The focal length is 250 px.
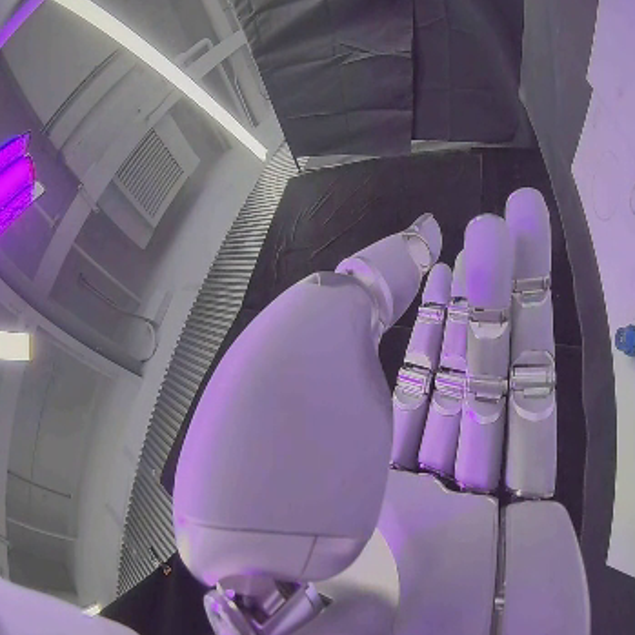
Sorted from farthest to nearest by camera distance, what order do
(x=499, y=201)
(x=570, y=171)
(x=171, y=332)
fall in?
(x=171, y=332) → (x=499, y=201) → (x=570, y=171)

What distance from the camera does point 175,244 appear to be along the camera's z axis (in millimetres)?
1682

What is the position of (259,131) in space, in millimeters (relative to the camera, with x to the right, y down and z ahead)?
(-647, -1502, 2288)

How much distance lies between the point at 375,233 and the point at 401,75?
22.13 inches

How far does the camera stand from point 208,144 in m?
1.936

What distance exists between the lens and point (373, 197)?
3.376 feet

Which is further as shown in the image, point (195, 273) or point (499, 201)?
point (195, 273)

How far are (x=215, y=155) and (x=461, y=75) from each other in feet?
6.636

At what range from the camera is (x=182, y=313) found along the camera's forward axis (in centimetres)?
137.9

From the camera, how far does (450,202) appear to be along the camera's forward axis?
2.697 feet

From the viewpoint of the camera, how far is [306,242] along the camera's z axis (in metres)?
1.111

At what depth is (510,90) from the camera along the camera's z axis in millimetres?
620

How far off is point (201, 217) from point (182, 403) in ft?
3.784

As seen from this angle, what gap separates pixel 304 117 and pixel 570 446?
4.973ft

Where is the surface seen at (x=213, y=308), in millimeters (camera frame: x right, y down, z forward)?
(-547, -40, 1268)

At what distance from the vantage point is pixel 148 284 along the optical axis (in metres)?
1.564

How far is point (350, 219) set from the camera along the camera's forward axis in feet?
3.405

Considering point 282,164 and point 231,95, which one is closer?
point 282,164

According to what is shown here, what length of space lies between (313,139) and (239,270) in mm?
684

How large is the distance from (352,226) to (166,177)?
154.7 centimetres

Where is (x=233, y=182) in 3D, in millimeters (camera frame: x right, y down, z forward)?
(-683, -839, 1836)

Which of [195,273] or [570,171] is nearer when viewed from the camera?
[570,171]

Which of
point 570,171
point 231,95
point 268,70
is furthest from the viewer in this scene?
point 231,95
